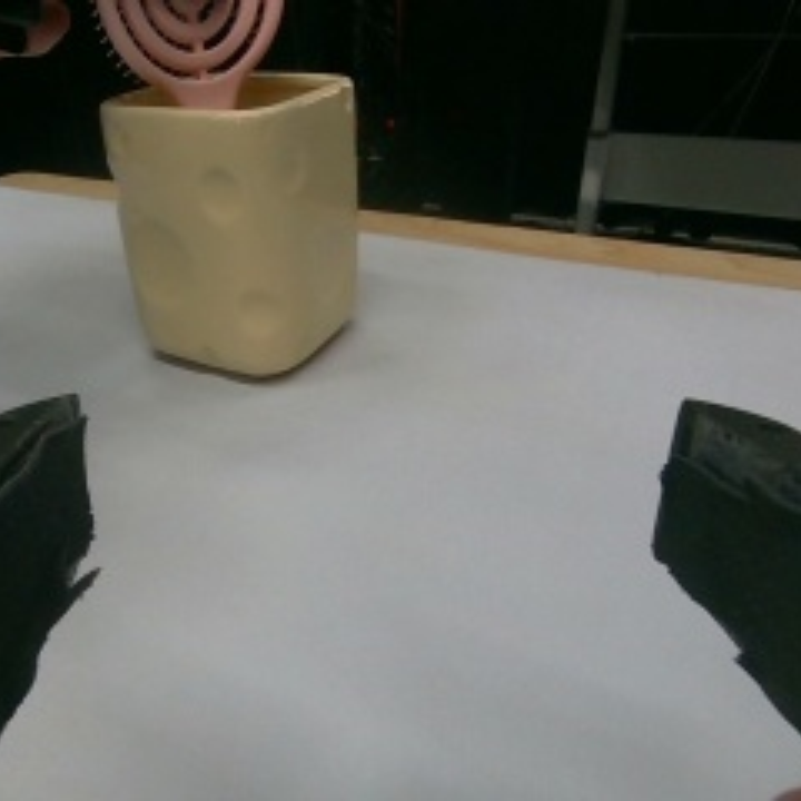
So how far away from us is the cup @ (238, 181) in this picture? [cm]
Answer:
25.9
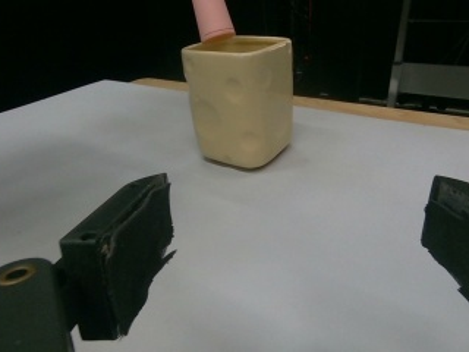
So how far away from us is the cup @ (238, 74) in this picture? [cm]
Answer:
25.7
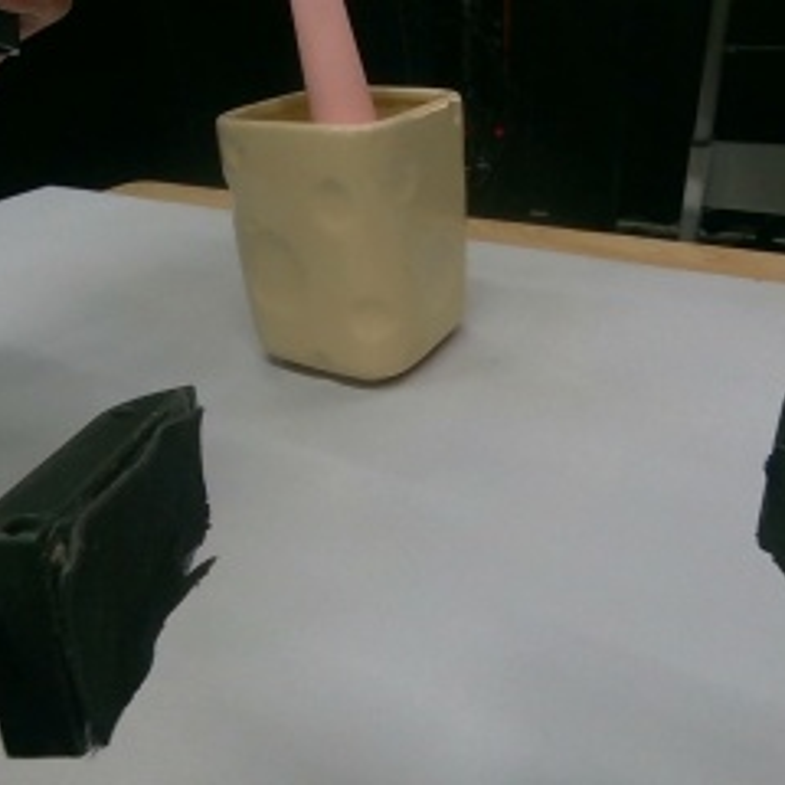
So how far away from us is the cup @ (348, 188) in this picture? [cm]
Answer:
26.1
